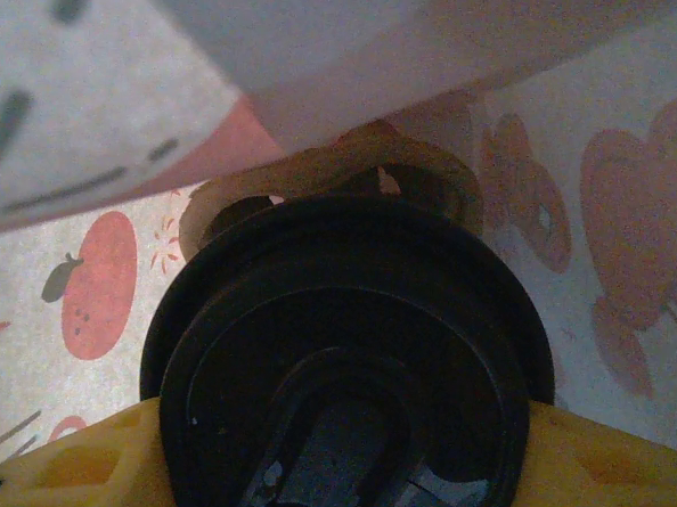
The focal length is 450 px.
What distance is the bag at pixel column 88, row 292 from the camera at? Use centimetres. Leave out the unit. 11.3
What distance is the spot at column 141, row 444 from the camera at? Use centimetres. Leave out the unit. 7.3
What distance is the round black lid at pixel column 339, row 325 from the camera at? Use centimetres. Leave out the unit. 7.4
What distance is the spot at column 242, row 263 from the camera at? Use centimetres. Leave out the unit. 8.0
